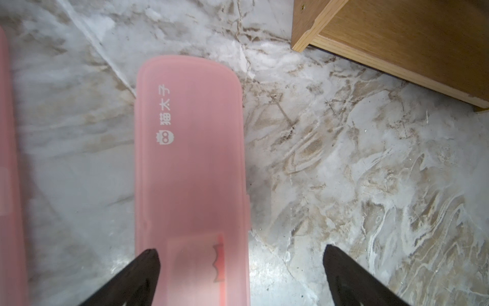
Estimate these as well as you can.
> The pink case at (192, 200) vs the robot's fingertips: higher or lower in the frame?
higher
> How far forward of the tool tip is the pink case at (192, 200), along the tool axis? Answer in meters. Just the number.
0.030
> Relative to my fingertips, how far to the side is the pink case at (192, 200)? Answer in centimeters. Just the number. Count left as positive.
3.3
